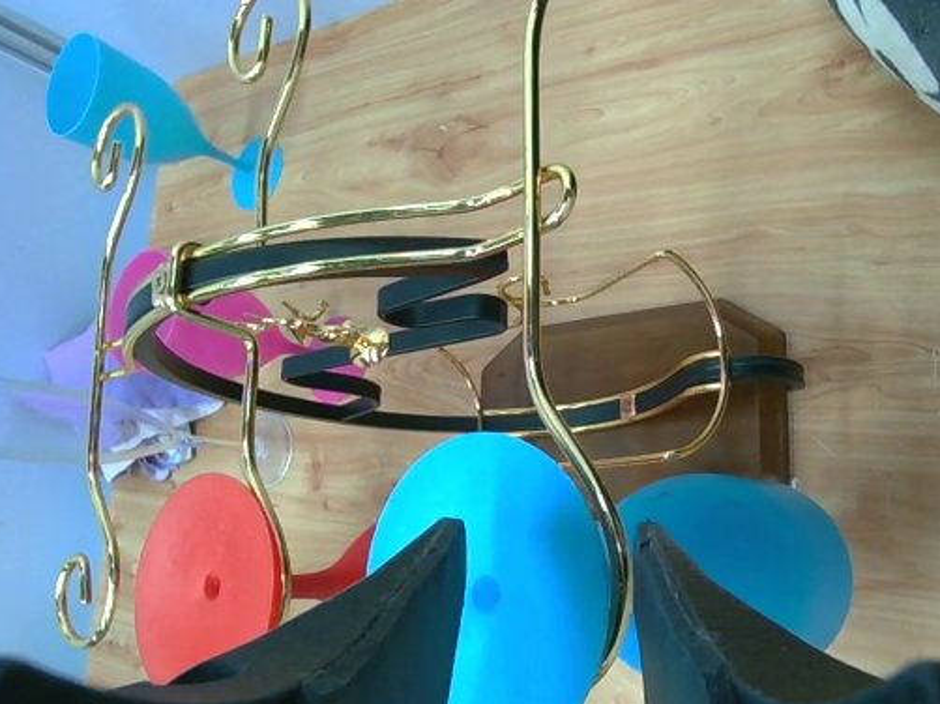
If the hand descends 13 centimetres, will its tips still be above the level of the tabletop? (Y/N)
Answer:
Y
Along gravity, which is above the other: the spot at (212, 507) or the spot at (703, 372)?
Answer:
the spot at (212, 507)
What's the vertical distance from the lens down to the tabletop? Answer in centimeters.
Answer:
41.8 centimetres
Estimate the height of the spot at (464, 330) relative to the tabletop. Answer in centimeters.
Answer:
21.4 centimetres
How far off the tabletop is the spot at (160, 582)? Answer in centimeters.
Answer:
27.3 centimetres
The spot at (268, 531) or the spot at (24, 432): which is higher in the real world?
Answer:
the spot at (268, 531)
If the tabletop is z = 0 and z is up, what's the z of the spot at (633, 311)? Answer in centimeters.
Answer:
0.0 centimetres
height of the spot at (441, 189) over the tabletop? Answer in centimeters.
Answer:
0.0 centimetres
